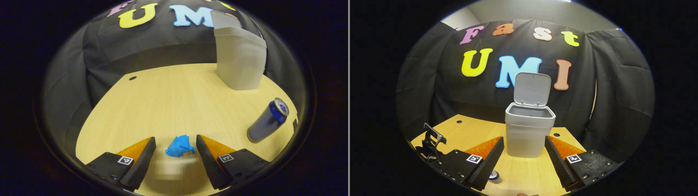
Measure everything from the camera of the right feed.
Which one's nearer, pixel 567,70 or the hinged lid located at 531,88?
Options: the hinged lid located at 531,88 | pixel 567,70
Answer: the hinged lid located at 531,88
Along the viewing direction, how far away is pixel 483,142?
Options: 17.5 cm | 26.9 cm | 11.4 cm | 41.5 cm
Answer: 41.5 cm
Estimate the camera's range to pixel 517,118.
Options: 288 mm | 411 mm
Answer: 288 mm
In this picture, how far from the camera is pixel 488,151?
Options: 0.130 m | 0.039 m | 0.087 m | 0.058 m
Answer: 0.087 m
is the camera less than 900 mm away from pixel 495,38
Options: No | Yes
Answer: Yes
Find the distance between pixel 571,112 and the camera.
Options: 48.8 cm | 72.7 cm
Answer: 72.7 cm
